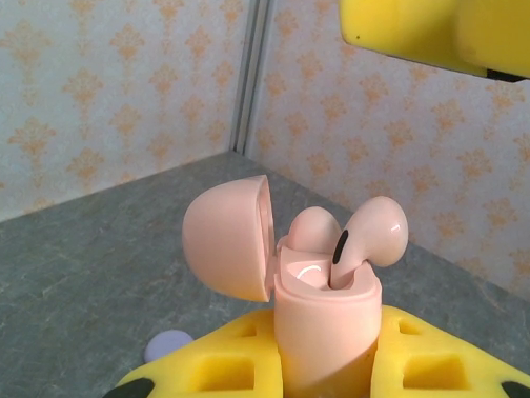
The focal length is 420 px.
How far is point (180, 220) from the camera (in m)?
0.630
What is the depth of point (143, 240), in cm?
57.2
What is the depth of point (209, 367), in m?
0.071
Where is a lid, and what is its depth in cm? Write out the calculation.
Location: (227, 224)
Edges: (223, 184), (234, 296)
Span in pixels = sqrt((234 - 223)^2 + (296 - 184)^2) = 113 px
Actual span: about 2.3 cm
Distance from the camera = focal length * actual span / span in pixels = 420 * 2.3 / 113 = 8.5 cm
